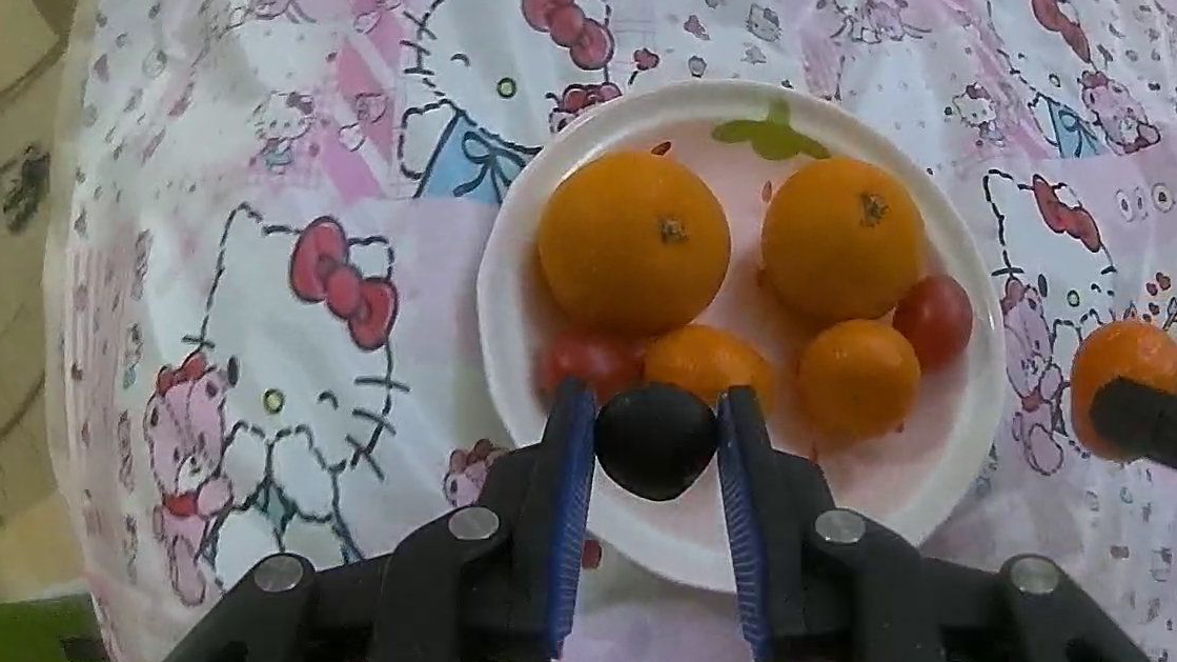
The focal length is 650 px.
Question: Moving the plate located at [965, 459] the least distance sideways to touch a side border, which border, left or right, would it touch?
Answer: right

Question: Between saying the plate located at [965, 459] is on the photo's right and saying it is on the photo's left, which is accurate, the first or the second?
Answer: the first

